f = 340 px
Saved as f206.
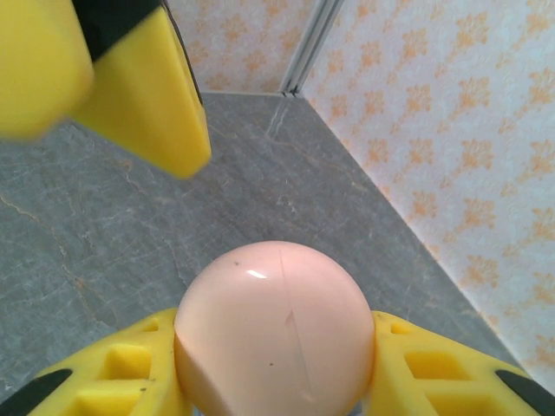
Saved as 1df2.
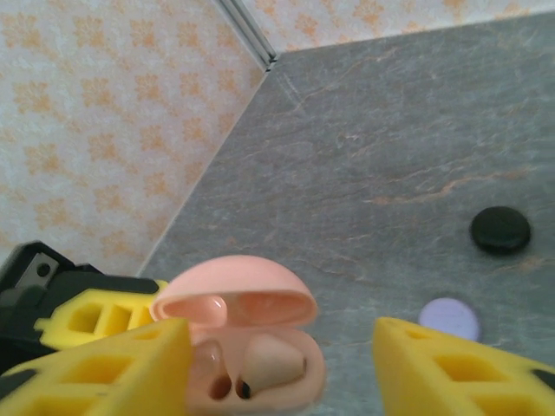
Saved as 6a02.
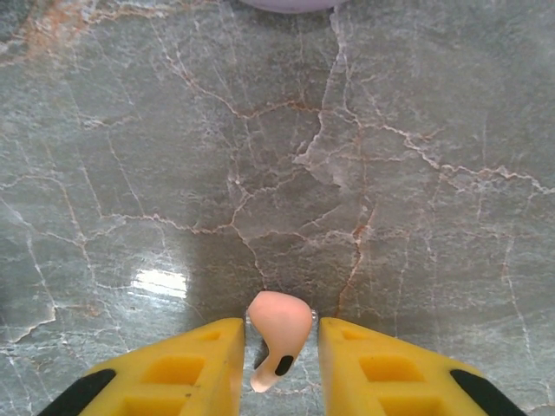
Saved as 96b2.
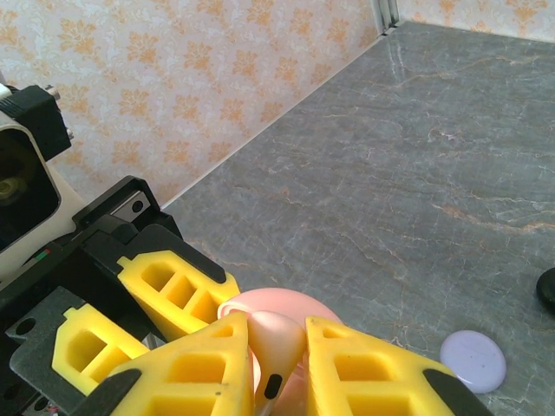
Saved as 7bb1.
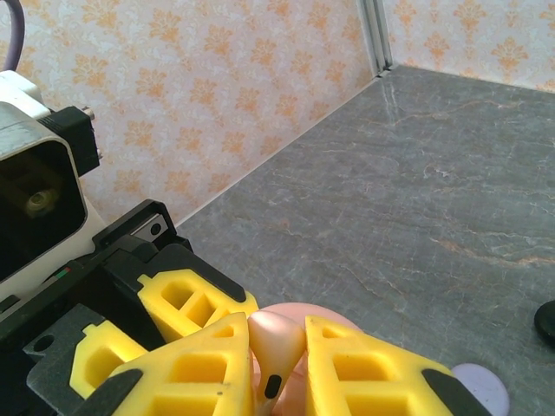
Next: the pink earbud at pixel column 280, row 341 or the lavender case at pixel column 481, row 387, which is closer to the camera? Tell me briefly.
Pretty sure it's the pink earbud.
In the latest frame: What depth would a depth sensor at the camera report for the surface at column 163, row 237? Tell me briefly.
16.7 centimeters, roughly.
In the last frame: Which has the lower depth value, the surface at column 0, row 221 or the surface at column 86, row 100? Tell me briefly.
Pretty sure it's the surface at column 0, row 221.
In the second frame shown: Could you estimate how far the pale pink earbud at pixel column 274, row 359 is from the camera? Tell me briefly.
Roughly 8.8 centimeters.
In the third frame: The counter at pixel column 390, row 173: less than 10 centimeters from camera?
Yep.
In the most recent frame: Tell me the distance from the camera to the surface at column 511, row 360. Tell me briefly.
About 30.5 centimeters.
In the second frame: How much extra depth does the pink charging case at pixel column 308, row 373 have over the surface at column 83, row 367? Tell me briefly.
Something like 2.1 centimeters.
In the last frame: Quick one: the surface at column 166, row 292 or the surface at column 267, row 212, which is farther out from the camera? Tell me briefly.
The surface at column 267, row 212.
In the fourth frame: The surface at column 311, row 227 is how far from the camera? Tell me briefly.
It's roughly 46.4 centimeters from the lens.
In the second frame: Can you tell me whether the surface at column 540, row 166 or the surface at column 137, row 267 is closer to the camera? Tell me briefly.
Should be the surface at column 540, row 166.
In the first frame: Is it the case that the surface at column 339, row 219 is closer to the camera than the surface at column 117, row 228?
Nope.
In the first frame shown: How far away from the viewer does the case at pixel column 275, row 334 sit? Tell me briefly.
That's 7.3 centimeters.
